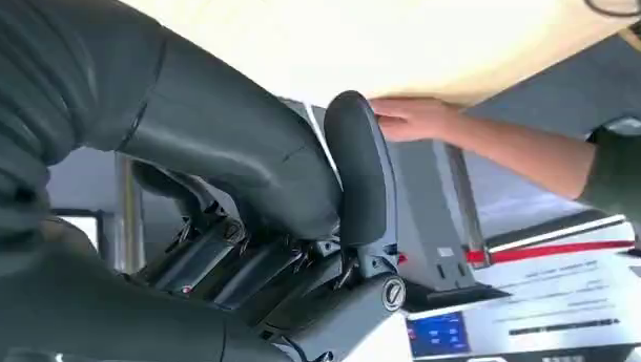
The point at 289,88 lies at roughly 2 ft from the camera.
In this image, the depth of the point at 540,340 is roughly 20 ft.
The photo places the point at 536,116 at a depth of 8 ft.
The distance from the camera to the point at 639,104 is 8 ft.
The vector from the point at 540,340 to the point at 544,83 has a length of 17 ft.
The distance separating the point at 639,104 and the point at 561,232 is roughly 12 ft.
The actual distance between the point at 289,88 and the point at 536,116 is close to 8 ft.
